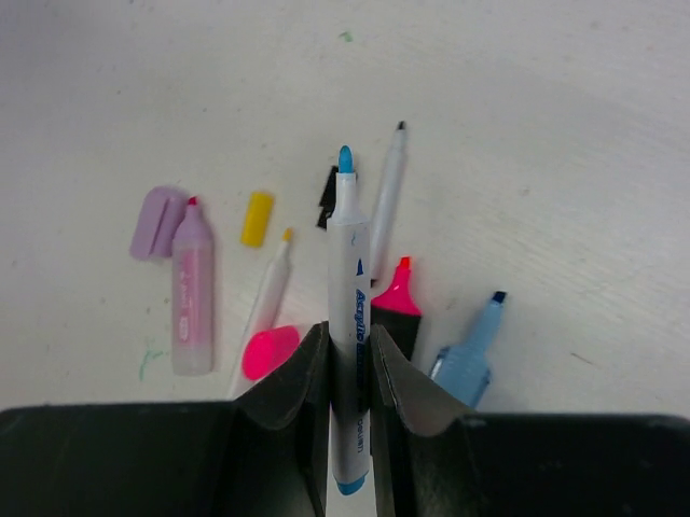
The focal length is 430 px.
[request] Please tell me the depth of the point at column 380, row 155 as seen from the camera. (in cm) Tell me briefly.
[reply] The point at column 380, row 155 is at a depth of 22.5cm.
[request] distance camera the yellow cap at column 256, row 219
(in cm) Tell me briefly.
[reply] The estimated depth of the yellow cap at column 256, row 219 from the camera is 23.7cm.
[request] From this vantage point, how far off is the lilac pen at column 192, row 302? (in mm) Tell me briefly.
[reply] The z-distance from the camera to the lilac pen at column 192, row 302 is 239mm.
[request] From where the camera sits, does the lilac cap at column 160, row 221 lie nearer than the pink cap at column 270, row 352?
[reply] No
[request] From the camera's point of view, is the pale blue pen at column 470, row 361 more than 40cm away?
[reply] No
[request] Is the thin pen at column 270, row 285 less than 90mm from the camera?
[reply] No
